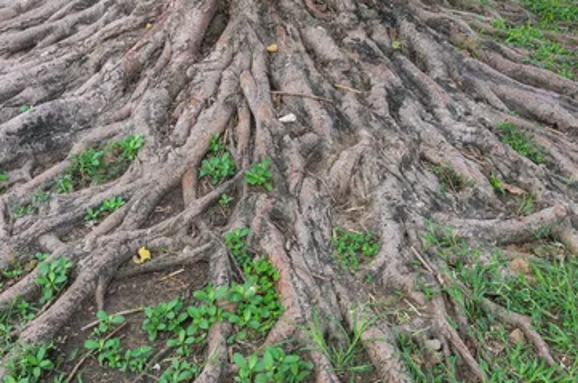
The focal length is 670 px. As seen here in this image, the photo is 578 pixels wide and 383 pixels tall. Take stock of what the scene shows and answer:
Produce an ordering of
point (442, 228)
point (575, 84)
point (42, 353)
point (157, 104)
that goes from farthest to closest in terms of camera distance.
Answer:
point (575, 84)
point (157, 104)
point (442, 228)
point (42, 353)

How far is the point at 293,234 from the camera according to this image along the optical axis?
3755mm

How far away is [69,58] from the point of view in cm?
527

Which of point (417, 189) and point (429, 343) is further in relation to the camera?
point (417, 189)

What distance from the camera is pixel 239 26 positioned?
488 cm

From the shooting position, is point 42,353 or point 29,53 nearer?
point 42,353

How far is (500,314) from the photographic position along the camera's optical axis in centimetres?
345

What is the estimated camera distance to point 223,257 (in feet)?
11.9

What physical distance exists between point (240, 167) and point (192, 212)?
0.46 m

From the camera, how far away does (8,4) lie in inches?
265

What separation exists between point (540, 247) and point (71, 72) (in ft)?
11.8

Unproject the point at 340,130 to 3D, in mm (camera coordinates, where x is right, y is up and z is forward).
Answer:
(337, 398, 4402)

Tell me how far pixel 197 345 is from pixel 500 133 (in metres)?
2.67

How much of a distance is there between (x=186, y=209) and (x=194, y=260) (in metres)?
0.36

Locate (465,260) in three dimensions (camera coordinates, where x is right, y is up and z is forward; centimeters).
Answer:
(98, -38, 372)

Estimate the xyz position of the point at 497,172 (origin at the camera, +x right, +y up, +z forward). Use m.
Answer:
(1.37, 0.13, 4.38)

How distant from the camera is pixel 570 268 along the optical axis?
3.75m

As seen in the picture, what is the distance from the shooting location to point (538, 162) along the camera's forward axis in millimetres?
4585

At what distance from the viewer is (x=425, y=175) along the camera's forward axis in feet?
13.8

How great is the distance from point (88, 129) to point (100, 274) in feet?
4.65

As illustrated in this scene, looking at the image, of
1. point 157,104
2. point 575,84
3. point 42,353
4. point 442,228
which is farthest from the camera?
point 575,84

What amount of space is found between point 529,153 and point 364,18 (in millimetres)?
1653

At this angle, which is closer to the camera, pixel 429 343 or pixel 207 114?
pixel 429 343
